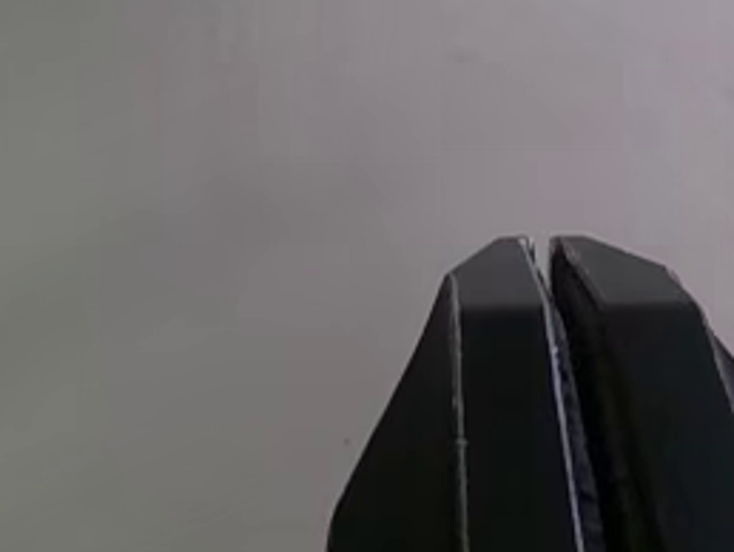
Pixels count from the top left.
What depth does the camera see the point at (729,189) at?
[1] 20.4 centimeters [2] 12.3 centimeters
1
How far into the scene is the point at (627,539), counting from the camera?
[1] 6.4 centimeters [2] 3.4 centimeters [3] 1.8 centimeters
1
Looking at this photo, is the point at (638,109) farther from the camera than the point at (448,305)?
[1] Yes [2] No
1
Using depth, how far is the point at (706,374) from the point at (729,189)?
[1] 14.2 centimeters [2] 8.0 centimeters
1
Could you figure out which of the point at (712,231) and the point at (706,374) is farther away?
[1] the point at (706,374) [2] the point at (712,231)
2
What's the range from the camera to the point at (547,408)?
[1] 4.9 centimeters [2] 7.1 centimeters [3] 14.8 centimeters [4] 10.2 centimeters
2
